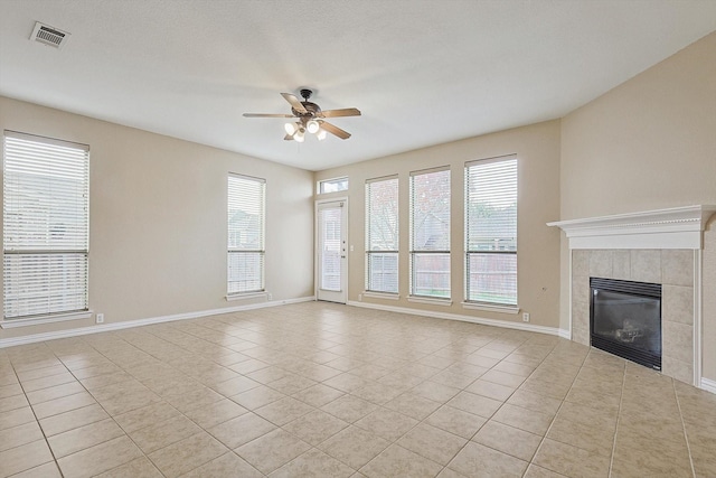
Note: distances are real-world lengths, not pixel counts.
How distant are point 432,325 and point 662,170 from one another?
324 cm

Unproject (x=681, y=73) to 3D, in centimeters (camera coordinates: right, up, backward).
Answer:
(286, 146, -300)

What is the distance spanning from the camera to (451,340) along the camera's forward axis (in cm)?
423

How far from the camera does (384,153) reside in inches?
246

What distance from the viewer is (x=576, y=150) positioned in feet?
13.9

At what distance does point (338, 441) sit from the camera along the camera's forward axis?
2037mm

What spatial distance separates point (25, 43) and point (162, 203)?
260 cm

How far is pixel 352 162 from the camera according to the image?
687cm

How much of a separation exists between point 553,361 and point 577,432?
1.49 meters

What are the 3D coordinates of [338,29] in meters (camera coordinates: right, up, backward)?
(-0.16, 1.67, -2.70)

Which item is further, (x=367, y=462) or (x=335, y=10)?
(x=335, y=10)

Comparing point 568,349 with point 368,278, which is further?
point 368,278

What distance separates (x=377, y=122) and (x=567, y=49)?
2.30 metres

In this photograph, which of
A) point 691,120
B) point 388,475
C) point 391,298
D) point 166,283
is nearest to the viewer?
point 388,475

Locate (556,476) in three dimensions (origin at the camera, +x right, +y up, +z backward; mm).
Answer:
(1014, -1211, -1730)

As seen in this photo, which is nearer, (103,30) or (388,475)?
(388,475)

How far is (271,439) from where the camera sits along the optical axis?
2062mm

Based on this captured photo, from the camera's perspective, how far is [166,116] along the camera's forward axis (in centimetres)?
451

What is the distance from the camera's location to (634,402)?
2.56 m

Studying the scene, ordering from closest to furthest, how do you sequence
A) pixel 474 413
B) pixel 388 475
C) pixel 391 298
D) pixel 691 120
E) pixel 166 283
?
1. pixel 388 475
2. pixel 474 413
3. pixel 691 120
4. pixel 166 283
5. pixel 391 298

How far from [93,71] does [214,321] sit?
3.54m

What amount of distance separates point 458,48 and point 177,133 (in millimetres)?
4267

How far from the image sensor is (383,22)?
8.59ft
